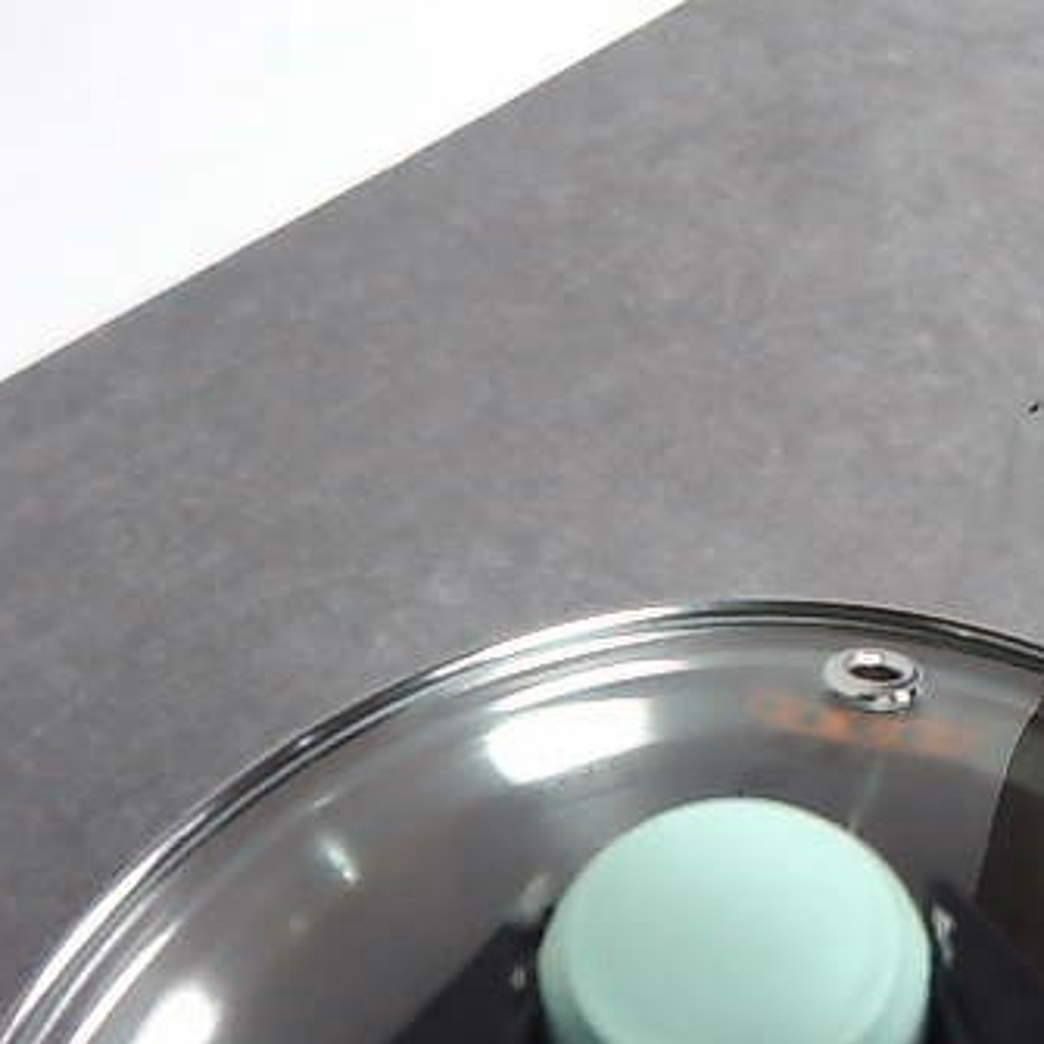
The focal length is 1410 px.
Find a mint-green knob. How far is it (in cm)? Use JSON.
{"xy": [737, 948], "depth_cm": 10.1}
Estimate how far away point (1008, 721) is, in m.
0.171
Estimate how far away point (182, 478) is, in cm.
43.9
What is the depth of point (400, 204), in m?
0.547
